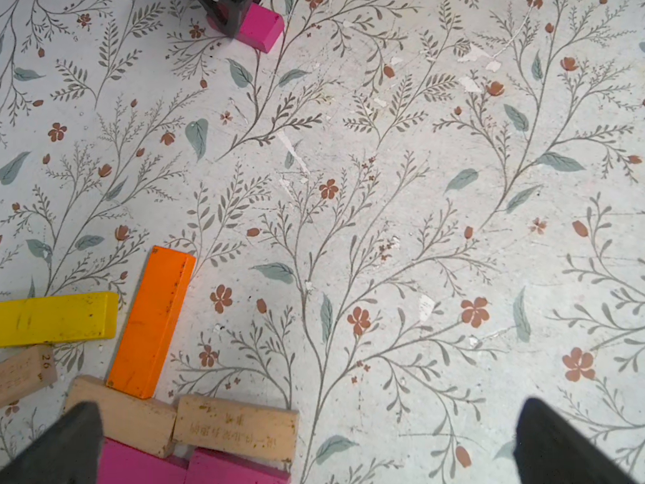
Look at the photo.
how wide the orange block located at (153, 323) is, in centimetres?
3.3
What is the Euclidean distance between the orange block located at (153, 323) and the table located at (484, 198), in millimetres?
237
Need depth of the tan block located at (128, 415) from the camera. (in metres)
0.263
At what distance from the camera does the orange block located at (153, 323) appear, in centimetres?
27.9
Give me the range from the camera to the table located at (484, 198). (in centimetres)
28.9
